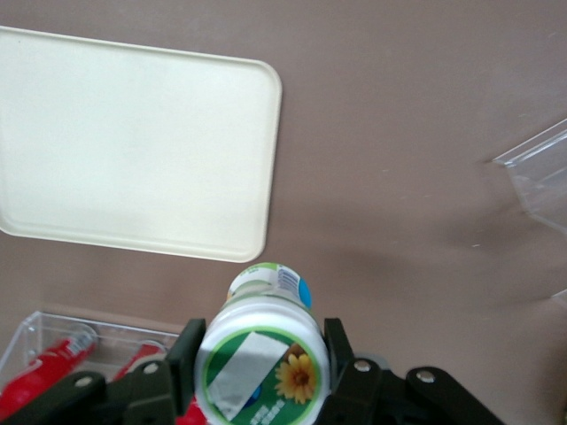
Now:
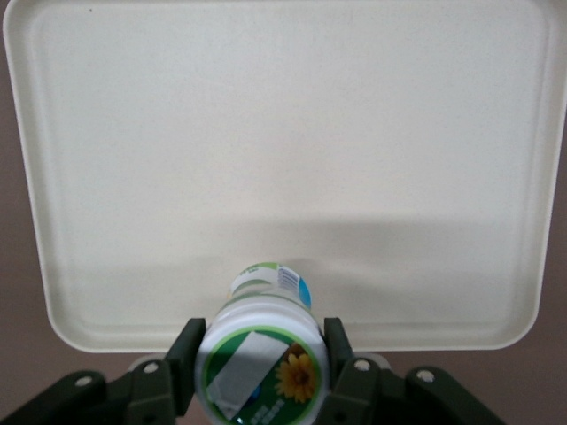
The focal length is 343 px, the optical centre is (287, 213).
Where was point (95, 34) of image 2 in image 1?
[20, 54]
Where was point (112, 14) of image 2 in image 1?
[30, 44]
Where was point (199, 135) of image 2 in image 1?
[80, 120]
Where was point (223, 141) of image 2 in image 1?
[93, 125]
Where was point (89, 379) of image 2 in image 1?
on the gripper
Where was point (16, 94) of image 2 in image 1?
out of view
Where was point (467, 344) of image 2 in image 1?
[229, 260]
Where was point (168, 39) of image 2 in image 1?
[63, 64]
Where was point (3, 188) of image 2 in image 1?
out of view
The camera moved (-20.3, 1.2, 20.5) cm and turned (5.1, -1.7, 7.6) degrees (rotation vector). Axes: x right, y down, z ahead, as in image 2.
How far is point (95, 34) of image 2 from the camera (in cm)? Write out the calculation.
In image 1: (20, 54)
Lens distortion: small
Corrected for the turn = (20, 54) rotated by (-5.1, 1.7, -7.6) degrees = (28, 126)
Disparity in y = 126 − 34 = 92 px
Pixels from centre = 126 − 213 = -87 px
Depth = (focal length × move down − pixels from centre × move ahead) / disparity = (343 × 1.2 − (-87) × 20.5) / 92 = (411.6 − (-1783.5)) / 92 = 2195.1 / 92 = 23.9 cm
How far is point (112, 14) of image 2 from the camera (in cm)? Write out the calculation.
In image 1: (30, 44)
Lens distortion: small
Corrected for the turn = (30, 44) rotated by (-5.1, 1.7, -7.6) degrees = (37, 116)
Disparity in y = 116 − 14 = 102 px
Pixels from centre = 116 − 213 = -97 px
Depth = (focal length × move down − pixels from centre × move ahead) / disparity = (343 × 1.2 − (-97) × 20.5) / 102 = (411.6 − (-1988.5)) / 102 = 2400.1 / 102 = 23.5 cm
